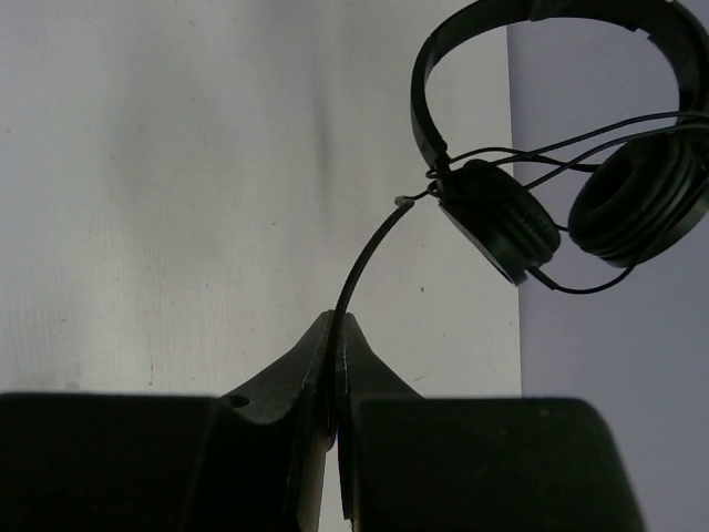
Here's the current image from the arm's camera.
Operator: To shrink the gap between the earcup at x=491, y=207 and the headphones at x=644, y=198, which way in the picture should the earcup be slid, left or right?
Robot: right
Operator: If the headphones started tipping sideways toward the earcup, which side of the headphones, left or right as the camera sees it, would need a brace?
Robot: left
